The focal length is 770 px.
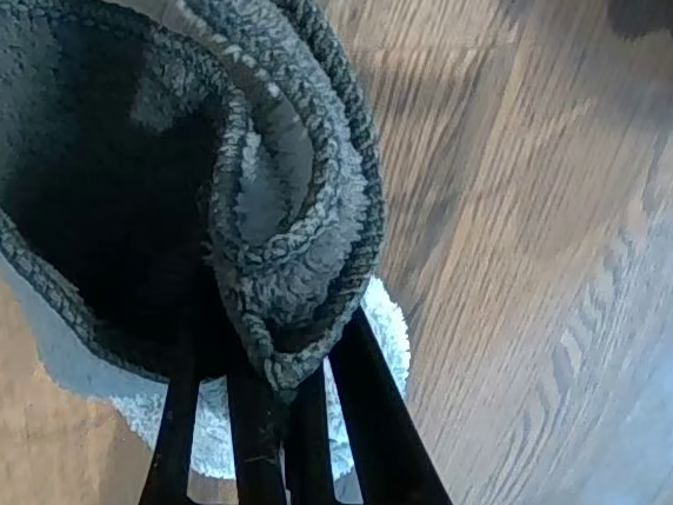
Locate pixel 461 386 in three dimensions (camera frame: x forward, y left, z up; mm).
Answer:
(475, -73, -81)

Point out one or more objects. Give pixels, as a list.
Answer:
- cloth (107, 158)

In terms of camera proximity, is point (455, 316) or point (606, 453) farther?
point (606, 453)

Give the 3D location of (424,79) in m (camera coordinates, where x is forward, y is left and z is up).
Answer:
(0.326, -0.034, 0.069)

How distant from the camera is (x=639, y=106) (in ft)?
1.34

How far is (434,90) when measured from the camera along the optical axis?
1.087ft

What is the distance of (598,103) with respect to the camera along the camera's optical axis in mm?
391

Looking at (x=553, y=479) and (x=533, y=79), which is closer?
(x=533, y=79)

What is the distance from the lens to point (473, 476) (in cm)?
55.2

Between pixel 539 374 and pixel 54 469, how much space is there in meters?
0.31

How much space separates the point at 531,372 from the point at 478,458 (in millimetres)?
77

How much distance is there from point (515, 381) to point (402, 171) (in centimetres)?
21.1

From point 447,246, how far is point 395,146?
0.250ft

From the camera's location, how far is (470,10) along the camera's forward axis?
12.55 inches

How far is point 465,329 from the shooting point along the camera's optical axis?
0.44 metres

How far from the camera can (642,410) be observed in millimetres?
624

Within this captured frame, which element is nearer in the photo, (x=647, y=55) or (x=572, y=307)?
(x=647, y=55)

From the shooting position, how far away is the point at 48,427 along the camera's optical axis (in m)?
0.33
